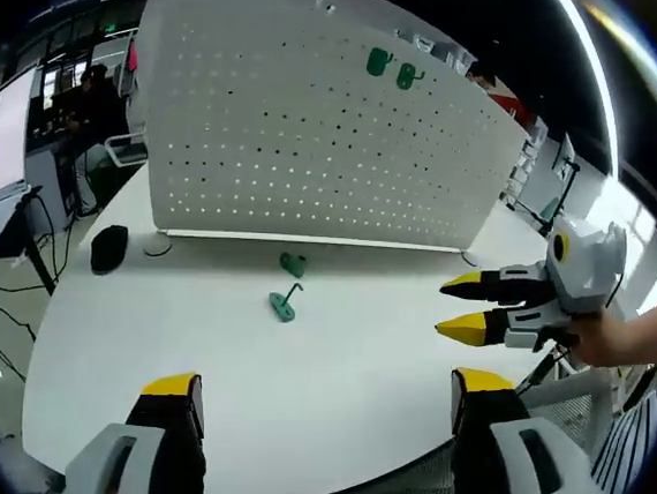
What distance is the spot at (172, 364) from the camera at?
0.196 m.

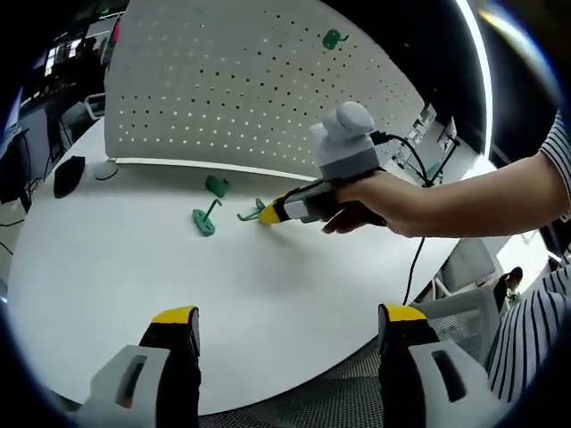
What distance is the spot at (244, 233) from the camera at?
0.263 m.

